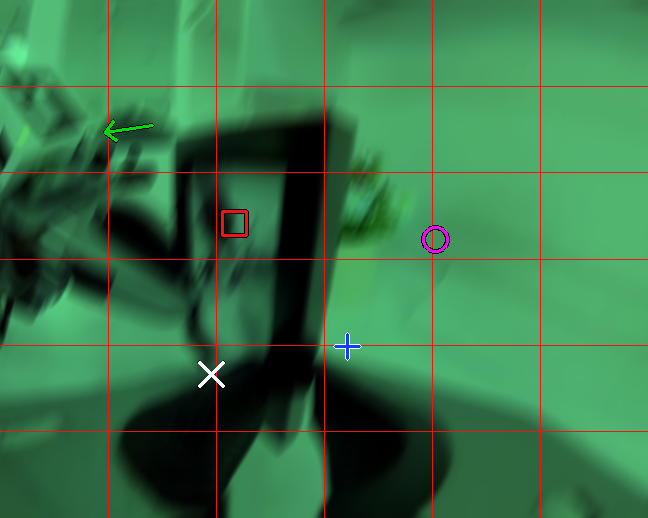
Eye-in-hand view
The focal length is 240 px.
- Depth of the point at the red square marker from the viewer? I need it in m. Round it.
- Around 0.10 m
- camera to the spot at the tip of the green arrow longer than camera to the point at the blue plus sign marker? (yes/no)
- Yes
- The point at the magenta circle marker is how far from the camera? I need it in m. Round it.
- Around 0.42 m
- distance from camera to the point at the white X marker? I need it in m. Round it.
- Around 0.08 m
